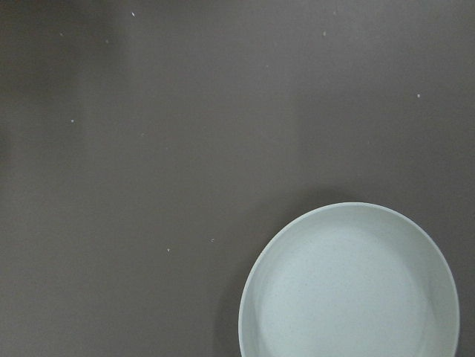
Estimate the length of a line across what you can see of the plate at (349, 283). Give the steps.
Actual span ≈ 20.3 cm
Opposite edges: (246, 279), (453, 279)
Span in the image = 453 − 246 = 207 px
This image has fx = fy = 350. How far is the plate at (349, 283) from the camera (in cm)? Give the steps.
Depth = focal length × actual span ÷ span in the image = 350 × 20.3 ÷ 207 = 34.3 cm
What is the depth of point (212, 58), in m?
0.350
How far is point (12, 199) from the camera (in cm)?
31.8
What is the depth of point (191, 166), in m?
0.339
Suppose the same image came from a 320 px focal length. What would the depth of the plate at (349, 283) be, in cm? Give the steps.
Depth = focal length × actual span ÷ span in the image = 320 × 20.3 ÷ 207 = 31.4 cm
